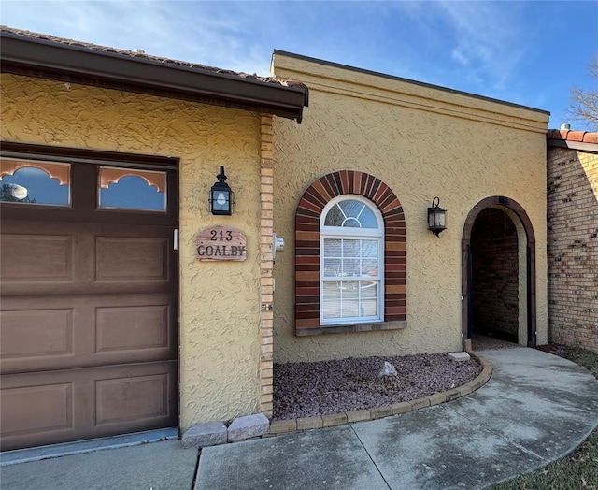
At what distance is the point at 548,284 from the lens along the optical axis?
6961 mm

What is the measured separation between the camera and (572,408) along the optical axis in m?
3.86

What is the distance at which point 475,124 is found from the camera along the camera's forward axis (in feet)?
21.0

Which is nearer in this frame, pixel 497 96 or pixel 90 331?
pixel 90 331

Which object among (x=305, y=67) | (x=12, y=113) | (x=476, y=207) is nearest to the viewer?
(x=12, y=113)

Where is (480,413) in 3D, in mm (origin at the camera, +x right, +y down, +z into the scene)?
(2176, 2019, 3699)

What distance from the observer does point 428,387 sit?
428 centimetres

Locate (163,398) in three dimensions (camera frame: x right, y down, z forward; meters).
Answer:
(-1.45, 1.65, 3.31)

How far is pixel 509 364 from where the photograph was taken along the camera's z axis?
558 centimetres

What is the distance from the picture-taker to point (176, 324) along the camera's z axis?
336cm

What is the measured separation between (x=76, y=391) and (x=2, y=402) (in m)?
0.58

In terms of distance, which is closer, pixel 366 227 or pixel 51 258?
pixel 51 258

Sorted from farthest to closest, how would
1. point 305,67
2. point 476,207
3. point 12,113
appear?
point 476,207
point 305,67
point 12,113

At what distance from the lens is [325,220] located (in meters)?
5.45

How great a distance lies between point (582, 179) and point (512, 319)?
333 centimetres

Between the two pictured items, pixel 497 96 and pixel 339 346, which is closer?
pixel 339 346

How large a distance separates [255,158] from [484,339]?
23.4 ft

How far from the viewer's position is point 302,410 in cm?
362

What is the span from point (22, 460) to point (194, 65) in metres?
3.89

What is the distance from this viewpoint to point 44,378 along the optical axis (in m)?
2.99

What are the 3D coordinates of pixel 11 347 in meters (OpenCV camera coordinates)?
(-2.72, 0.97, 2.92)

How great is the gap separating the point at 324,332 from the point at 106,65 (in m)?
4.47

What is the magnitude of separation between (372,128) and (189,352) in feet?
15.8
